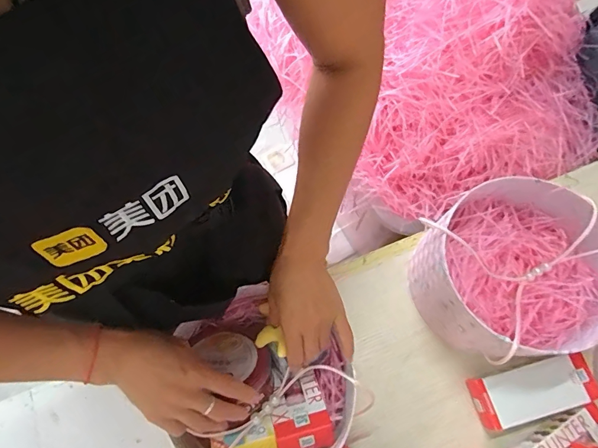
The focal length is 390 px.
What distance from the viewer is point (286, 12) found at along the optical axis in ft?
0.969

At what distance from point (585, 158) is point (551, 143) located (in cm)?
9.6

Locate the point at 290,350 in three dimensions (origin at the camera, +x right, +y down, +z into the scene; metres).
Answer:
(-0.010, 0.138, 0.428)

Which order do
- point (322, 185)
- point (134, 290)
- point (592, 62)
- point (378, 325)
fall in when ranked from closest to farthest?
point (134, 290)
point (322, 185)
point (378, 325)
point (592, 62)

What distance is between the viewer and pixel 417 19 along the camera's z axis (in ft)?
2.390

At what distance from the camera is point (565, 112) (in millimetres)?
776

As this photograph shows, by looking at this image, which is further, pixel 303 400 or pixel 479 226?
pixel 479 226

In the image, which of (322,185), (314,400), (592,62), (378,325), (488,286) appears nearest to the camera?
(322,185)

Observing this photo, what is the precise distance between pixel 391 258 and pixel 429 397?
21.2cm

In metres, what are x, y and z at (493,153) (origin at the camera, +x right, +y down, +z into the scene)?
(0.346, -0.126, 0.723)

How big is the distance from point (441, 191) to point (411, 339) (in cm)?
29.9

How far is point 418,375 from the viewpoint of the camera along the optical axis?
588 mm

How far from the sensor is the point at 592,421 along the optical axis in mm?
536

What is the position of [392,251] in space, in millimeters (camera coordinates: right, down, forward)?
(154, 46, 661)

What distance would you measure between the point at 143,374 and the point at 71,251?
0.635 feet

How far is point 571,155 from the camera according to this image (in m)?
0.759

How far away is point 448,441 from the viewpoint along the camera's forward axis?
0.562 meters

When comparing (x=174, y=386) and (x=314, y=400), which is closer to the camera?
(x=174, y=386)

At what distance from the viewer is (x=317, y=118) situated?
0.384 meters

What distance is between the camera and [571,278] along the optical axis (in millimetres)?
537

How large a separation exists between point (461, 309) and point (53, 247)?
442mm

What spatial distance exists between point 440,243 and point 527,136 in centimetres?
35.4

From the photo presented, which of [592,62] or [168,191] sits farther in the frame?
[592,62]
